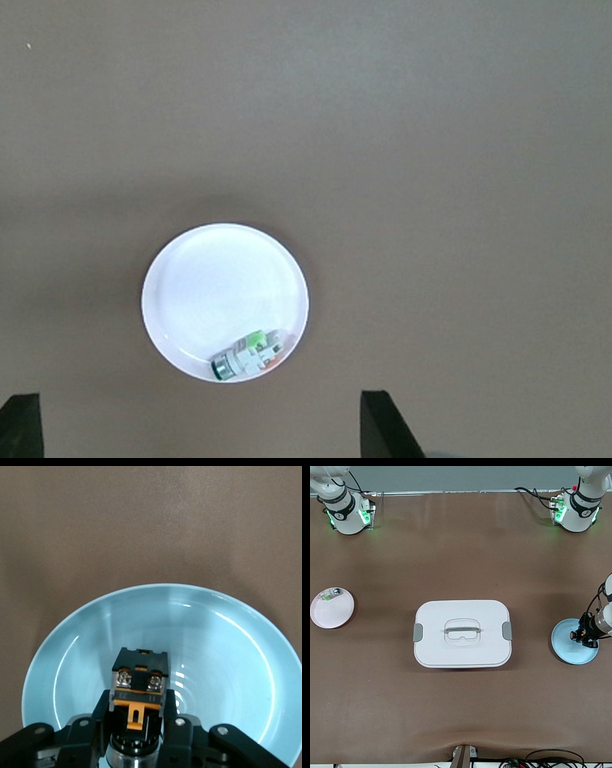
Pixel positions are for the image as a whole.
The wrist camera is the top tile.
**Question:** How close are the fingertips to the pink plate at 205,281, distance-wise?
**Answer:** Approx. 17.4 inches.

